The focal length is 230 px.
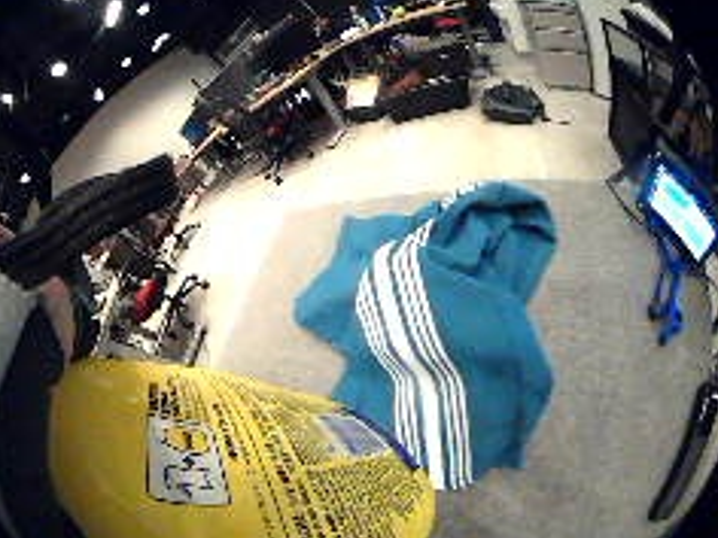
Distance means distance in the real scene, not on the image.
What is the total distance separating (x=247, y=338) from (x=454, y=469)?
0.374m

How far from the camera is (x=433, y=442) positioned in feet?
0.523

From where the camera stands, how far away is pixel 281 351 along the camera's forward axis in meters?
0.322

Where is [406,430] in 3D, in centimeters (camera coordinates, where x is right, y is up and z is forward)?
(4.5, -14.5, 17.7)

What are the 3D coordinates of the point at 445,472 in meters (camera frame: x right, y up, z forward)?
(0.079, -0.172, 0.145)

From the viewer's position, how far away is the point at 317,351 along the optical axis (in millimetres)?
290

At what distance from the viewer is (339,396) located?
23.4 centimetres

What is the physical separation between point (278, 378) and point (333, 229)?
0.875 feet

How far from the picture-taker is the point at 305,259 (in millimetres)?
406

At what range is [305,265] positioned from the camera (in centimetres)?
39.7

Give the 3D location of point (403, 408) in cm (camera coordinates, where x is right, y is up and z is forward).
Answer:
(4.3, -12.7, 18.7)

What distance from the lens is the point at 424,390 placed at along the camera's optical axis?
181 mm

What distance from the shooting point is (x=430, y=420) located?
0.168m

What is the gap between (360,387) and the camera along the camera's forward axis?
0.746 feet
